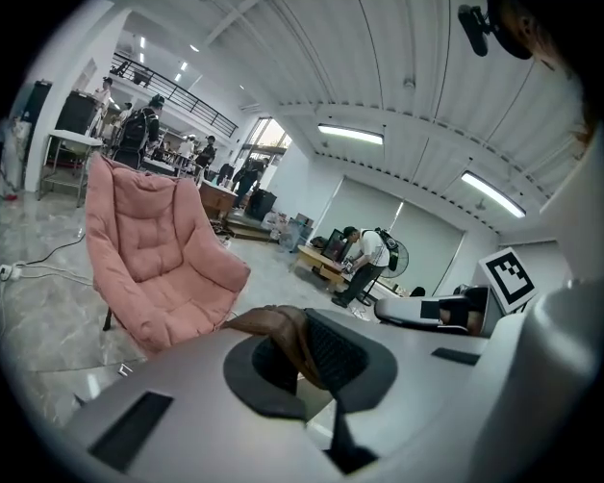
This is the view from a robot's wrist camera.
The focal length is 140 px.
Prompt: Which one's further back, the spot at (197,213) or the spot at (278,259)?
Response: spot at (278,259)

Prompt: The spot at (268,144) vs the spot at (278,120): is the first one nearer the camera?
Response: No.

Prompt: Guess how far the spot at (328,108) is from the lens. Report lengths in m.
Response: 1.88

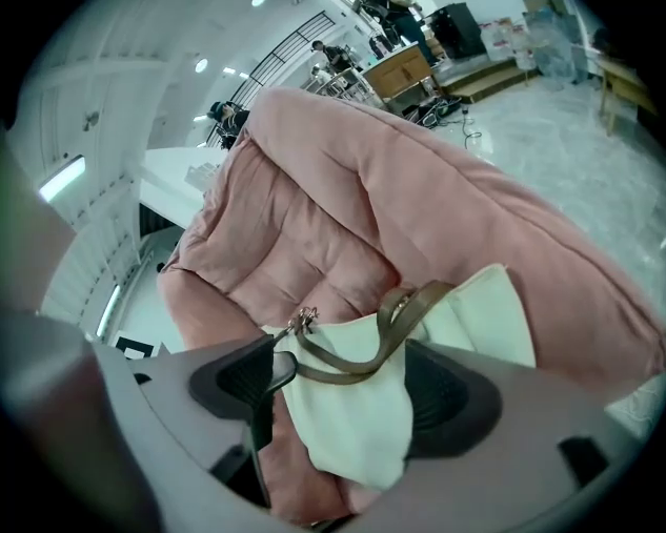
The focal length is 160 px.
Prompt: Which one's further back, the spot at (205,318) or the spot at (229,184)?
Response: spot at (205,318)

Prompt: The spot at (472,210) vs the spot at (354,140): is the first one nearer the camera?
Response: Yes.

Prompt: Guess how far the spot at (328,260) is from the lens. Report lengths in m.
Response: 0.33

